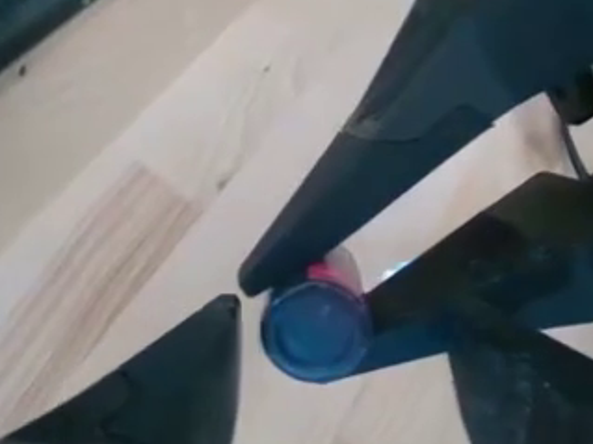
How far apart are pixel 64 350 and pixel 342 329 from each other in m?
0.132

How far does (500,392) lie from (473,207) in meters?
0.237

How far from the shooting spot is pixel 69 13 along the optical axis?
0.261 metres

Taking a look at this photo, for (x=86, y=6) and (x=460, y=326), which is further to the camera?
(x=86, y=6)

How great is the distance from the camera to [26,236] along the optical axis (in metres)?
0.213

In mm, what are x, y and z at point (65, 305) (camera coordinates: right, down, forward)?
(-80, 29, 209)

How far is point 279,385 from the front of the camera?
23.0cm

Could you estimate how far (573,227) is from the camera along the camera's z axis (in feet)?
0.383

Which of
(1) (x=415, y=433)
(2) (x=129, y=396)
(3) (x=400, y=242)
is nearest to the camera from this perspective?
(2) (x=129, y=396)

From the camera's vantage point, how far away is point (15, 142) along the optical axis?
0.226 metres

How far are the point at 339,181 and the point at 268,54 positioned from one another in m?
0.203

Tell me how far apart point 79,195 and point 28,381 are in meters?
0.070

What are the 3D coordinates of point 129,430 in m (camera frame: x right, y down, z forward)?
(-0.017, 0.022, 0.062)

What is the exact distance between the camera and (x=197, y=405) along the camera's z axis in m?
0.081

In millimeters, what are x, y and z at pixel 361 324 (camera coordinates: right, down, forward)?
(11, 18, 108)

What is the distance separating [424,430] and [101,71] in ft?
0.657

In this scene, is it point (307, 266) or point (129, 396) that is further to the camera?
point (307, 266)

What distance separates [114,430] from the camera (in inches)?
2.44

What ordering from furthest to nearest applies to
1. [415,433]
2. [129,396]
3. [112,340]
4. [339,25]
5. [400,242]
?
[339,25] → [400,242] → [415,433] → [112,340] → [129,396]

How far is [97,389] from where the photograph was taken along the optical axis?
0.072 metres

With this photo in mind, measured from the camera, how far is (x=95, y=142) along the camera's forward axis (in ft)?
0.787
